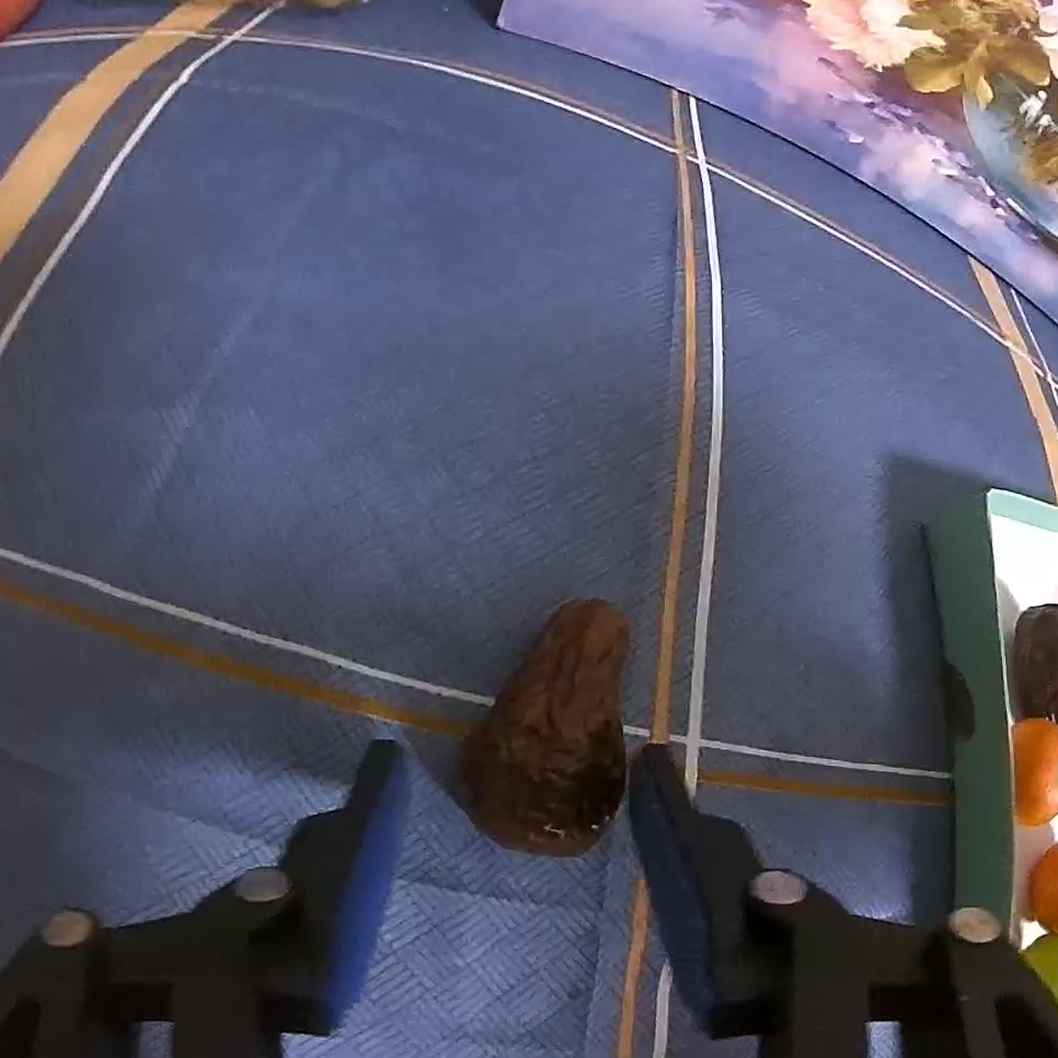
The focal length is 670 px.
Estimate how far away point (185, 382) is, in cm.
14.7
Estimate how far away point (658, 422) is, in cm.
18.1
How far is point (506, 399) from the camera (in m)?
0.17
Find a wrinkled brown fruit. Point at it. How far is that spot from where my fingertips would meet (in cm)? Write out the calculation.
Where the fingertips would meet: pixel (509, 755), depth ≈ 13.1 cm
Wrinkled brown fruit: pixel (548, 744), depth ≈ 12.1 cm
Ahead = object depth - fingertip depth = 12.1 - 13.1 = -1.0 cm
Right of the fingertips ≈ 0.7 cm
Down from the fingertips ≈ -0.5 cm
Total distance = √(ahead² + right² + down²) = √((-1.0)² + 0.7² + (-0.5)²) = 1.3 cm
